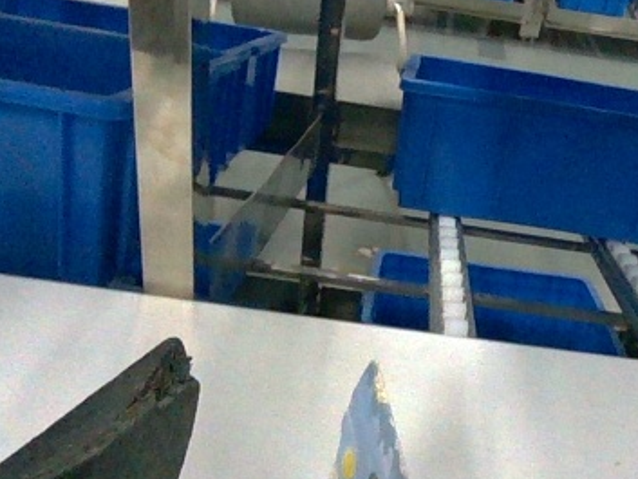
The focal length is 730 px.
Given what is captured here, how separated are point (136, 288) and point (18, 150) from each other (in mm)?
147

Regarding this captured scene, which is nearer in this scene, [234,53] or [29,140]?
[29,140]

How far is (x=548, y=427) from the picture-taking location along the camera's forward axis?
467mm

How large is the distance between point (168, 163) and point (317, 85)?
2.353 feet

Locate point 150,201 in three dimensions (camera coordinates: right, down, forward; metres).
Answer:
(-0.113, -0.026, 0.510)

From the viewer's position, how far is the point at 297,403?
0.473 m

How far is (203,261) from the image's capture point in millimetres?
550

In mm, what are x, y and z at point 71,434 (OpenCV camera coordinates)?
(-26, 21, 83)

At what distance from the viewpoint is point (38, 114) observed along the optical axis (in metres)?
0.580

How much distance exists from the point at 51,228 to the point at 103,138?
0.303 ft

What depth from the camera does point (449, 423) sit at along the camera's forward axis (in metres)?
0.466

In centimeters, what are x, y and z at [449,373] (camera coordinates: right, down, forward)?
(9.0, 9.4, 50.5)

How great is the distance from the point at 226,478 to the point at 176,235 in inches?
6.87

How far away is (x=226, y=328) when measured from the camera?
20.76 inches

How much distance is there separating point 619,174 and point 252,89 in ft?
1.678

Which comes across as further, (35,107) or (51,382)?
(35,107)

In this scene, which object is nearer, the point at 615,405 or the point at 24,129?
the point at 615,405

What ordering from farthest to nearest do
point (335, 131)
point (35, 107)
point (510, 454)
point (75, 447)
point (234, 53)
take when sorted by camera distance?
point (335, 131), point (234, 53), point (35, 107), point (510, 454), point (75, 447)

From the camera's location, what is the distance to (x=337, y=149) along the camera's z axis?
1.251m

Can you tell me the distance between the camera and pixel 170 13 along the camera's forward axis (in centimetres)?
43.9

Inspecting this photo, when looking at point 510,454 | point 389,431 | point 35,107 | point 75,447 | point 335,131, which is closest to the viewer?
point 75,447

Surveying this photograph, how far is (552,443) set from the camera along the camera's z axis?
1.492 ft

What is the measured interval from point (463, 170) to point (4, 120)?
53.3 cm
